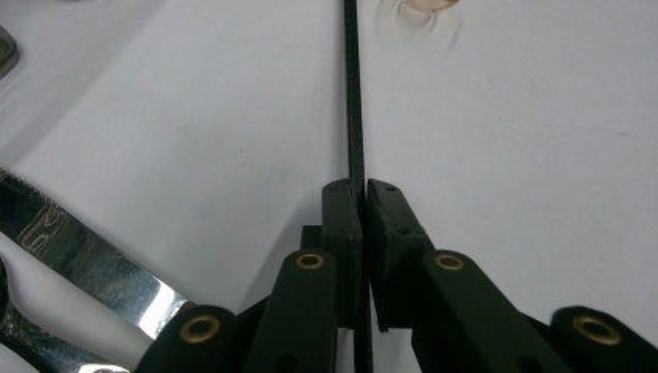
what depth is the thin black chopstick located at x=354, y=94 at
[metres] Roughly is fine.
~0.13m
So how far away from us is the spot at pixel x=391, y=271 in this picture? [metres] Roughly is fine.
~0.08m
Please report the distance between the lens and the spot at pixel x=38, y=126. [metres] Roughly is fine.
~0.12m
